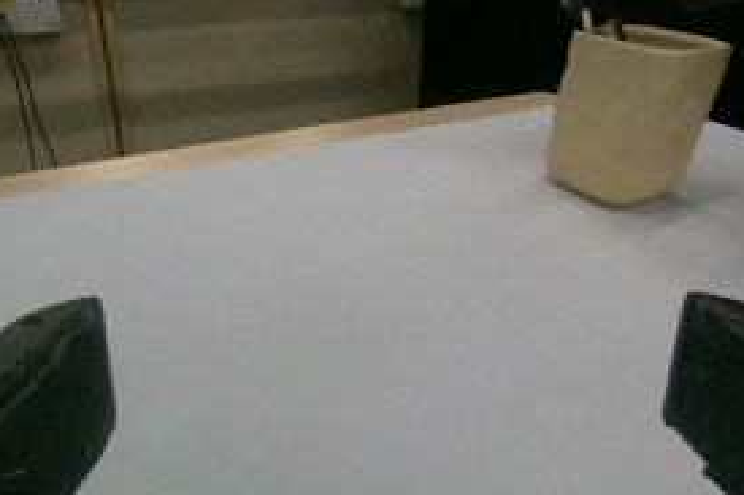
The cup located at (634, 114) — depth (cm)? Roughly is fine.
Answer: 38 centimeters
Does the cup located at (634, 114) fit in 5 centimeters of space side to side?
Answer: no
